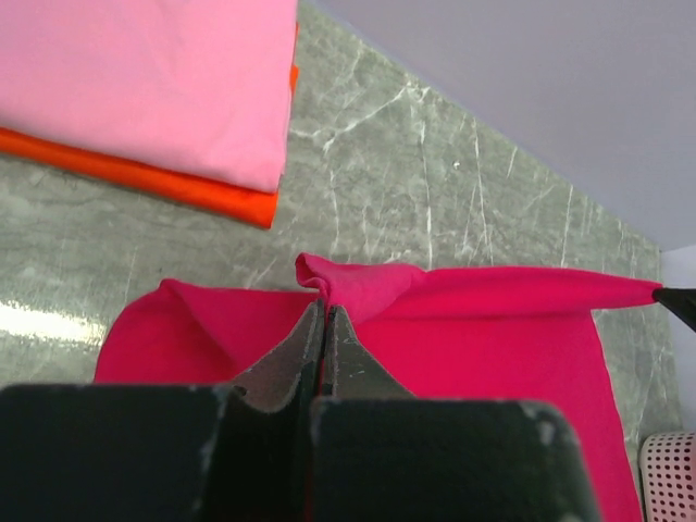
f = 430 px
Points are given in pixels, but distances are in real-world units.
(1) I want to know how far point (x=39, y=77) is from point (x=302, y=150). A rough figure will do.
Solution: 21 centimetres.
(2) which is deeper point (x=558, y=147) or point (x=302, y=150)
Solution: Point (x=558, y=147).
(3) What's the camera's distance to point (x=454, y=67)? A rough figure will do.
Solution: 51 centimetres.
(4) From the camera's point of view, how much farther is point (x=480, y=127) than point (x=39, y=77)? A rough figure will do.
Solution: 33 centimetres.
(5) What depth would a depth sensor at the camera report for point (x=420, y=243)? A rough figure will do.
Solution: 47 centimetres.
(6) What's the distance to point (x=522, y=319) from the camera position? A rough figure will do.
Solution: 53 centimetres.
